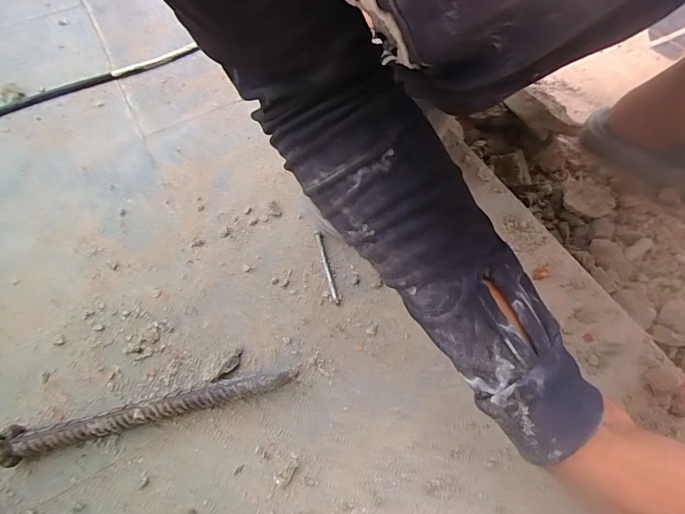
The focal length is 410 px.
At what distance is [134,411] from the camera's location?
30.1cm

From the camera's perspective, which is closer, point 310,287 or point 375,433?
point 375,433

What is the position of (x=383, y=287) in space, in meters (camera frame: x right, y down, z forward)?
(0.036, 0.026, 0.354)

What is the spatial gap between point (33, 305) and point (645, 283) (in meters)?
0.54

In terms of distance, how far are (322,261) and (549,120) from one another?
0.29 metres

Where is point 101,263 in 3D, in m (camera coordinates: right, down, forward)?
(-0.214, 0.006, 0.382)

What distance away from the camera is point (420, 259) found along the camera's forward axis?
0.679 feet

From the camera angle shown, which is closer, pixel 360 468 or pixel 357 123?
pixel 357 123

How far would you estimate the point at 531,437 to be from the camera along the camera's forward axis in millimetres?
185

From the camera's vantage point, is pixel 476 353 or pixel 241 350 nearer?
pixel 476 353

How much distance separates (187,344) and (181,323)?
20 mm

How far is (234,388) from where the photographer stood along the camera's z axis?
0.31 m

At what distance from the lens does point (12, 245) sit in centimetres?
39.1

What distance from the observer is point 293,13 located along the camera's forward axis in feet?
0.56

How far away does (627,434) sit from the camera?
0.18m

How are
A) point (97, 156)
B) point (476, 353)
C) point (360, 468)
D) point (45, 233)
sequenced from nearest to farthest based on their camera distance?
1. point (476, 353)
2. point (360, 468)
3. point (45, 233)
4. point (97, 156)

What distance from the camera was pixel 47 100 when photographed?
489 millimetres

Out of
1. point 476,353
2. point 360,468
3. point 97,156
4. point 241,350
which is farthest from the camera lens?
point 97,156

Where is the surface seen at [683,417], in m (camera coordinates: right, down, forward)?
(0.245, 0.115, 0.284)

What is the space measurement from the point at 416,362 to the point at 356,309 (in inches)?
2.60

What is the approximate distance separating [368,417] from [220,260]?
0.619 ft

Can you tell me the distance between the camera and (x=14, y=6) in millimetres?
681

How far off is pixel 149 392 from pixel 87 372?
0.181 ft
